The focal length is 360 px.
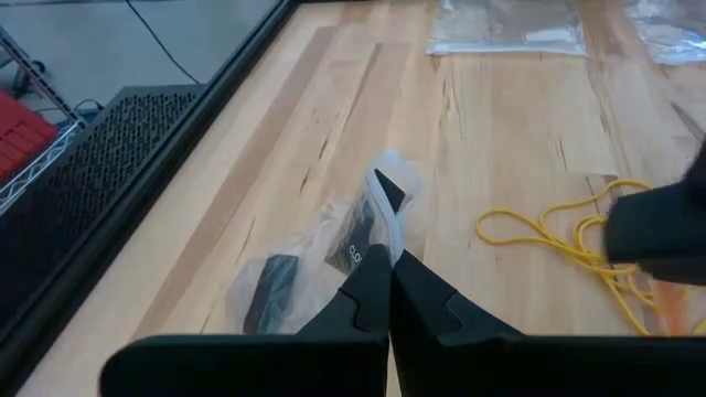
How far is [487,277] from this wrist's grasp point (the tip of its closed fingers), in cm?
13.6

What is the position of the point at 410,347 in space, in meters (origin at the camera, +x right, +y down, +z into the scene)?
(0.011, 0.030, 0.074)

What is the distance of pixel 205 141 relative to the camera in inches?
13.73

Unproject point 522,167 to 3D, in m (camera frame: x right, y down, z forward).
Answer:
(0.129, -0.027, 0.276)

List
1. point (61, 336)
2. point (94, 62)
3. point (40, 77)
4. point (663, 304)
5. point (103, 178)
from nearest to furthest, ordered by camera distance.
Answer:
point (663, 304)
point (61, 336)
point (103, 178)
point (40, 77)
point (94, 62)

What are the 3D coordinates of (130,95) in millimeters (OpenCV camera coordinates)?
(-462, -219, 726)

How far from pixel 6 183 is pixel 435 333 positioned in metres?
1.205

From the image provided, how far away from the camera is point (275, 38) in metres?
0.470

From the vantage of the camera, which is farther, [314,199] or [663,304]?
[314,199]

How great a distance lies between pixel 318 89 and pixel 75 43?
2.976 m

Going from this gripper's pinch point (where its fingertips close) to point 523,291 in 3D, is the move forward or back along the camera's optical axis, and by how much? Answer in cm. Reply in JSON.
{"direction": "forward", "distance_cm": 10.3}

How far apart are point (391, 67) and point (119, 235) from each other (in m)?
0.303

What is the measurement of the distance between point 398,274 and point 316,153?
0.244 meters

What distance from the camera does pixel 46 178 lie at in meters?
0.586

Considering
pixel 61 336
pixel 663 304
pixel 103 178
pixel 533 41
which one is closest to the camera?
pixel 663 304

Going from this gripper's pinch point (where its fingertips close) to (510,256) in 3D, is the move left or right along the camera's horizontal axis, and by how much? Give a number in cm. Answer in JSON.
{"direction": "right", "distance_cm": 8.9}

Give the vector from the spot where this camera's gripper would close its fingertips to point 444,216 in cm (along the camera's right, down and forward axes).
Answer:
(5.3, -0.9, 14.6)

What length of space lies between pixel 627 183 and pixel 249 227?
0.277 m

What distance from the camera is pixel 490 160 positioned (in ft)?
0.932

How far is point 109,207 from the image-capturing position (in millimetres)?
280

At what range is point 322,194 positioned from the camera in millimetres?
284

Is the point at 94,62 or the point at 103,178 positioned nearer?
the point at 103,178

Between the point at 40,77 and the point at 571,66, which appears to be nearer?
the point at 571,66

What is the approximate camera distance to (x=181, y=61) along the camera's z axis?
2076mm

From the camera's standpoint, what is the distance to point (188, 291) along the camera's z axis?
0.796ft

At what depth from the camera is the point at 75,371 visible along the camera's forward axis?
0.217 metres

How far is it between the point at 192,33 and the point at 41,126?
5.380 ft
